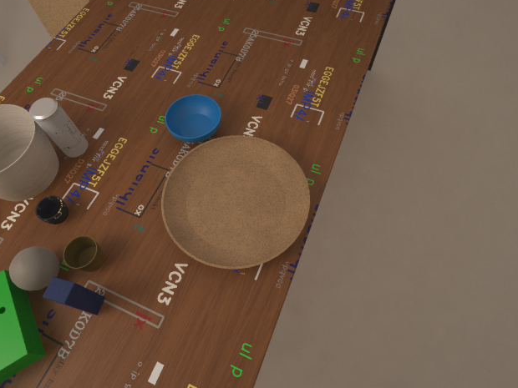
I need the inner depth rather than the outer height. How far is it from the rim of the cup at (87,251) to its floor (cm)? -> 4.1
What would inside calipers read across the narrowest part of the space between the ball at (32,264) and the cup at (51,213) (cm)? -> 5.3
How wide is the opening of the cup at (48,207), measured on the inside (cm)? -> 4.6
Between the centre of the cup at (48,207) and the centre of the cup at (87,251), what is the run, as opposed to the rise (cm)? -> 12.6
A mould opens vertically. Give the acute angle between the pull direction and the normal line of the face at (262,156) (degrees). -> 26
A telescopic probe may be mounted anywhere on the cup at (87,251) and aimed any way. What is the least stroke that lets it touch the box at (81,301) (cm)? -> 2.8
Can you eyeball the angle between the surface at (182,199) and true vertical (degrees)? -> 68
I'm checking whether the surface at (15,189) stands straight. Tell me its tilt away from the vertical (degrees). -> 9
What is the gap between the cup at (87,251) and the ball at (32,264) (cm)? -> 1.8
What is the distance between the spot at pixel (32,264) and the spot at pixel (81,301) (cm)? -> 11.1
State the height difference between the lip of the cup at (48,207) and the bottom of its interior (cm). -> 3.3
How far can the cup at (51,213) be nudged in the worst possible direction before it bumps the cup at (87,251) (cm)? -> 7.2
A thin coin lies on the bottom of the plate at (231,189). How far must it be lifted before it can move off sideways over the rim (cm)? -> 2.7
